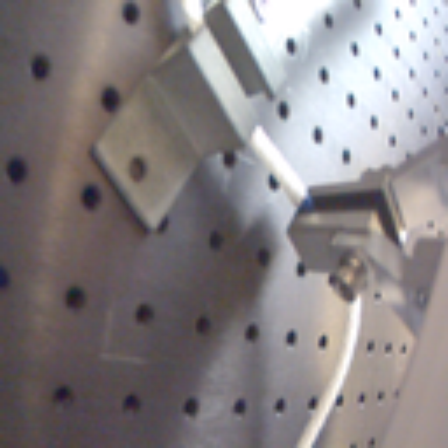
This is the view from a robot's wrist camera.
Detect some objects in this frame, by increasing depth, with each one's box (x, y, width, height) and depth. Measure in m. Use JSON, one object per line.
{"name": "metal bracket", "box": [206, 0, 81, 98], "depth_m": 0.107}
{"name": "metal bracket", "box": [94, 28, 162, 203], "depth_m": 0.113}

